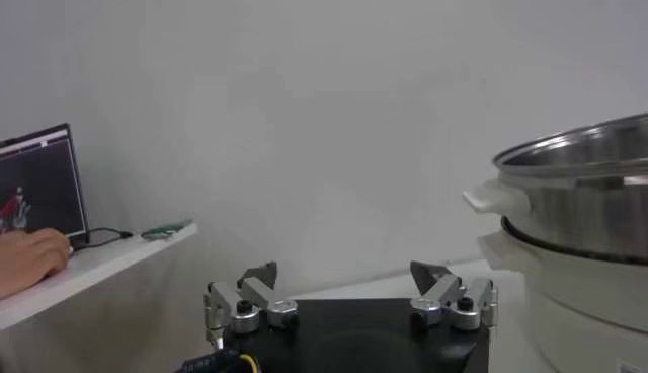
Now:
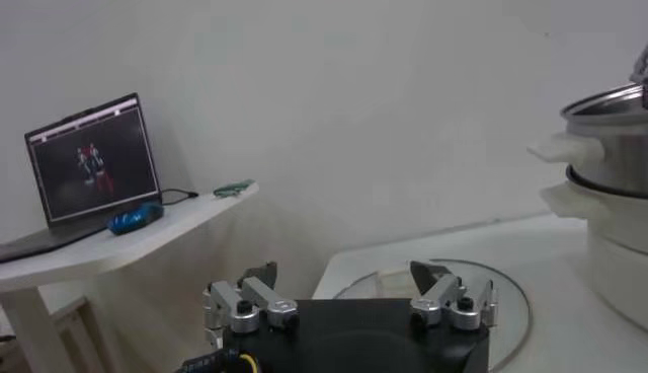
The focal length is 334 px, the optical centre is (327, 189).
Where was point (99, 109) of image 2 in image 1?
[23, 140]
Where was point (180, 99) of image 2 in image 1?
[120, 132]
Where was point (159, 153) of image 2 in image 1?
[93, 188]
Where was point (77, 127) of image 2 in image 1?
out of view
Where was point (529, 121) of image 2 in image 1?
[472, 164]
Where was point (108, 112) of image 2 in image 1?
[33, 142]
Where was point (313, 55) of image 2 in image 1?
[260, 92]
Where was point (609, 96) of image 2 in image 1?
[536, 145]
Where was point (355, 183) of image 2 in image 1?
[303, 224]
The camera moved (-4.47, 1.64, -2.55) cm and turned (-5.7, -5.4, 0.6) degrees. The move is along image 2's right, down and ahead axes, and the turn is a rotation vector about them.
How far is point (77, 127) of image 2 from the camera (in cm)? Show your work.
In image 1: out of view, so can't triangulate
Estimated depth: about 77.0 cm
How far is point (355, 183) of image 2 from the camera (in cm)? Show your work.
In image 1: (303, 224)
Lens distortion: small
Without the rotation = (303, 224) rotated by (5.7, 5.4, -0.6) degrees = (335, 191)
Parallax in x = 335 - 355 = -20 px
Pixels from centre = 335 - 327 = 8 px
Depth = (focal length * move right - pixels from centre * move ahead) / parallax = (334 * (-4.47) - 8 * (-2.55)) / (-20) = (-1492.98 - (-20.4)) / (-20) = -1472.58 / (-20) = 73.6 cm
